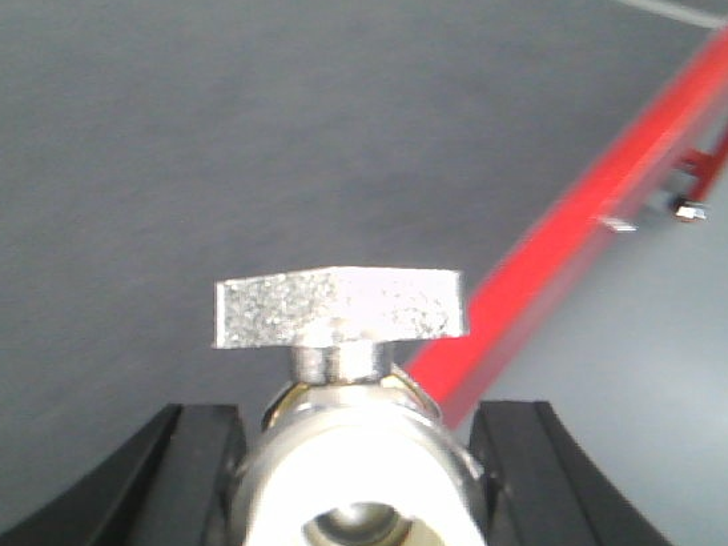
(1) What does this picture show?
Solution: A shiny, silvery object with a flat bar on top sits between dark gripper fingers, with a dark surface and a long red bar blurred behind it.
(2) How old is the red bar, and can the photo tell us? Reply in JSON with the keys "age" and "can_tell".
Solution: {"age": null, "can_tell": false}
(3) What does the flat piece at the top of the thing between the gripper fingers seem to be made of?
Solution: It seems to be made of metal.
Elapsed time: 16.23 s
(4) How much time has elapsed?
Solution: The elapsed time is 16.23 s.
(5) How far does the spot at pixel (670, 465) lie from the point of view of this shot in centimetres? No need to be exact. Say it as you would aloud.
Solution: one hundred forty-nine centimetres
